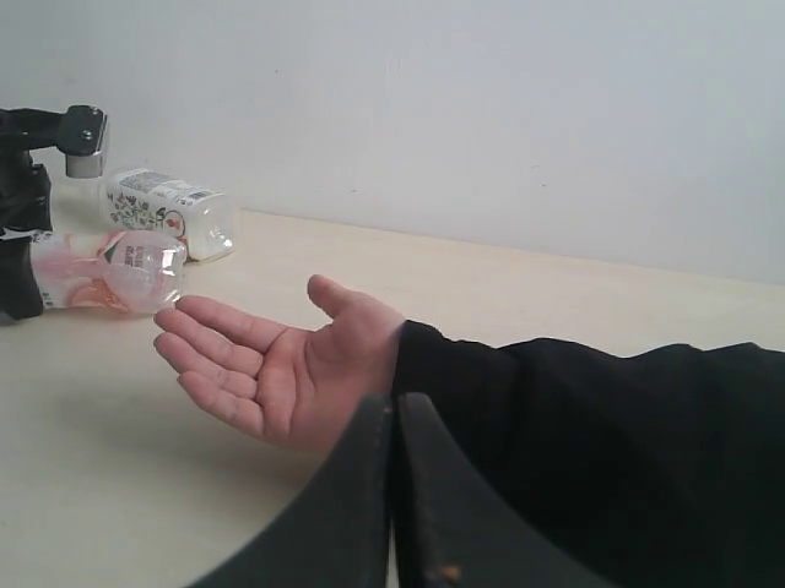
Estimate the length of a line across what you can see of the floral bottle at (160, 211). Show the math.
Actual span ≈ 13.7 cm
Edges: (103, 193), (236, 236)
Span in the image = √((236 - 103)² + (236 - 193)²) = 140 px
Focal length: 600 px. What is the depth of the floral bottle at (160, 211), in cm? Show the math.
Depth = focal length × actual span / span in the image = 600 × 13.7 / 140 = 58.7 cm
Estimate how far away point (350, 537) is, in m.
0.070
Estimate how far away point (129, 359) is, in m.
0.450
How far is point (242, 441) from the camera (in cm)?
38.8
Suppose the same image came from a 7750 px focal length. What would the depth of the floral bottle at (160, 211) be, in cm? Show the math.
Depth = focal length × actual span / span in the image = 7750 × 13.7 / 140 = 758.4 cm
